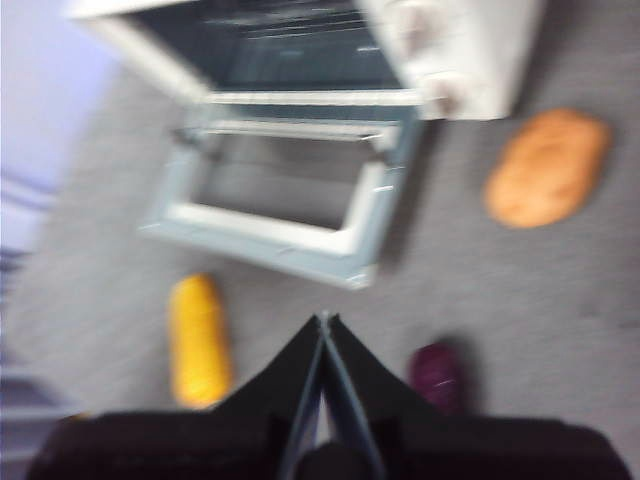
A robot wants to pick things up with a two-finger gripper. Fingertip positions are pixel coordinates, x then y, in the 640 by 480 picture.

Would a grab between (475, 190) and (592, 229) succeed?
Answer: Yes

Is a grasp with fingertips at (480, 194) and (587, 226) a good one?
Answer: Yes

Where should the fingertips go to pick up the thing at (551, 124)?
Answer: [[485, 181], [616, 148]]

